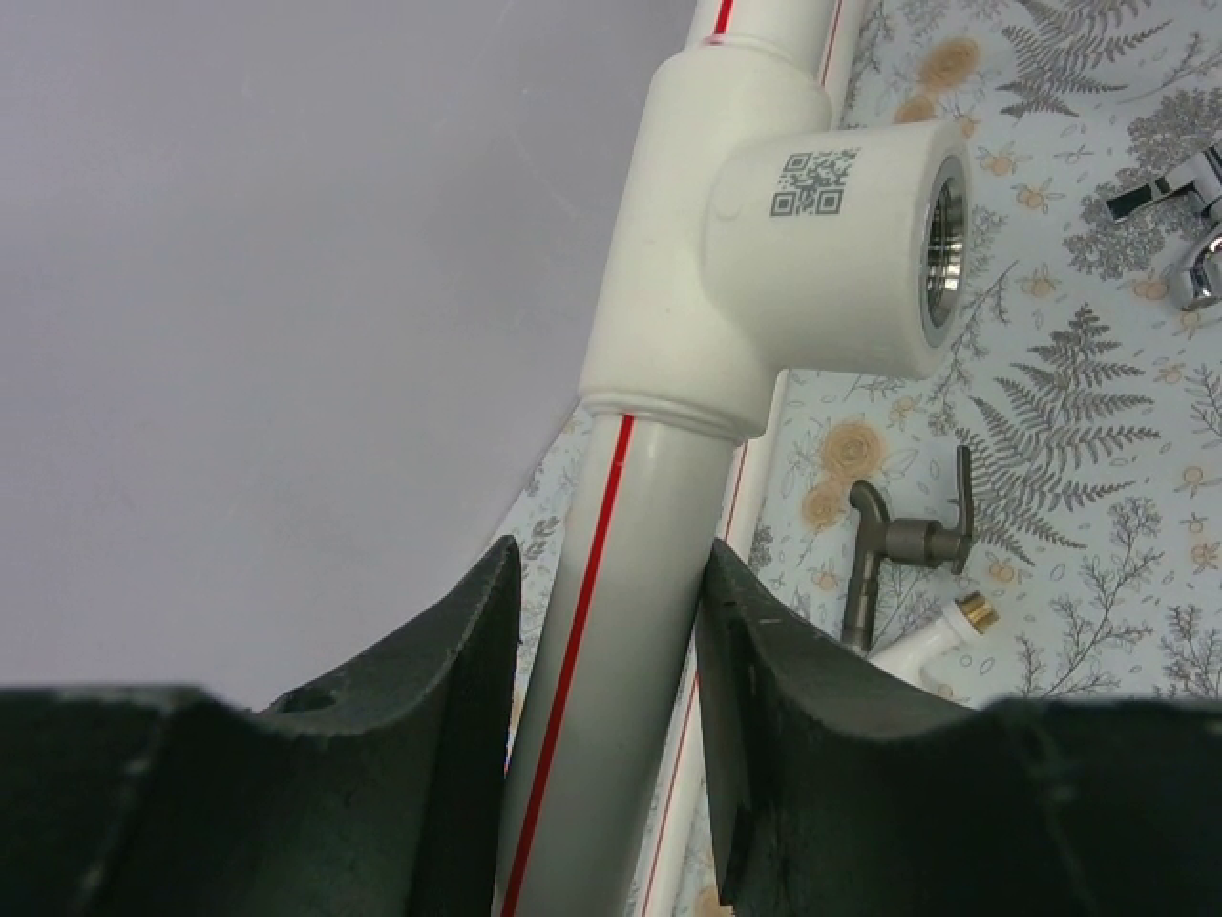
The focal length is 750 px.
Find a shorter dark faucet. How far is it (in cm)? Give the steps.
Location: (919, 543)
Edges: (856, 547), (967, 554)
Size in pixels = √((967 - 856)² + (554 - 547)²) = 111 px
Actual size ≈ 6.5 cm
Depth = focal length × actual size / size in pixels = 750 × 6.5 / 111 = 43.9 cm
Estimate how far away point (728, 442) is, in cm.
12.9
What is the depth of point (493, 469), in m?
0.661
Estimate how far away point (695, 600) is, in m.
0.133
